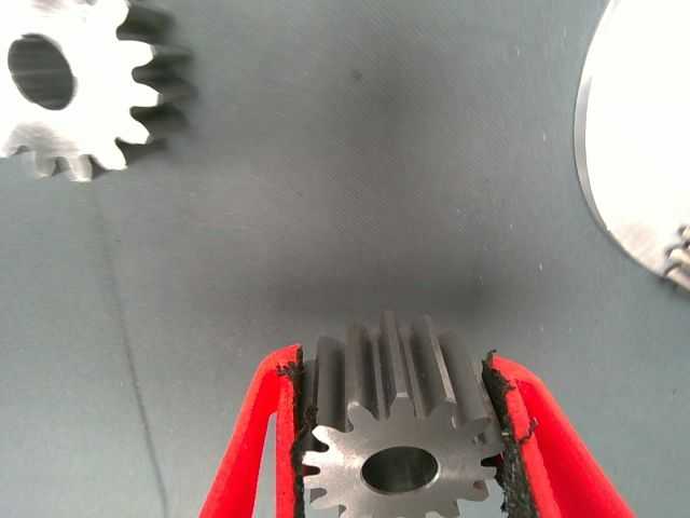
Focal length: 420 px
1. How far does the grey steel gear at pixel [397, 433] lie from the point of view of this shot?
Around 77 mm
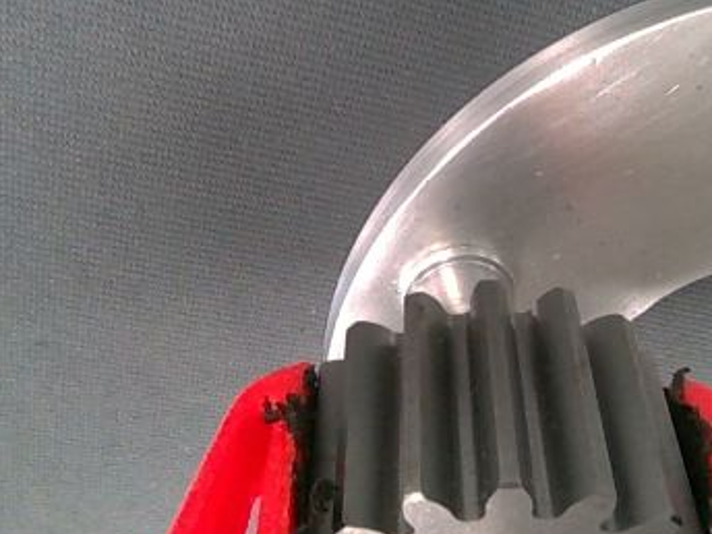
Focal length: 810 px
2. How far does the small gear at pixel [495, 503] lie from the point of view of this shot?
Around 74 mm
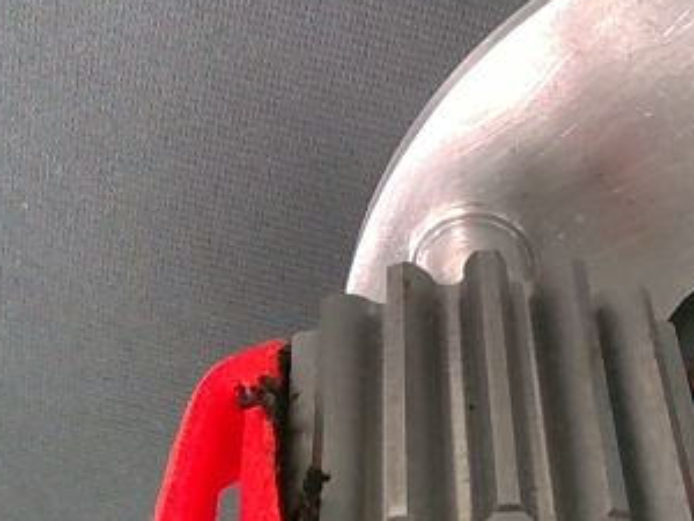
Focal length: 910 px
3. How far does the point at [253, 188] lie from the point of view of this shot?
Around 129 mm
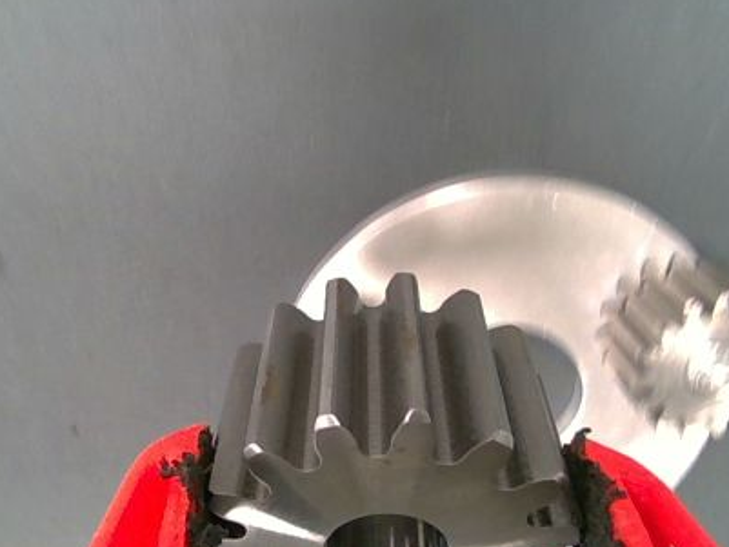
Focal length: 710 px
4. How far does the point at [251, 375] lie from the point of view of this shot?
Around 95 mm
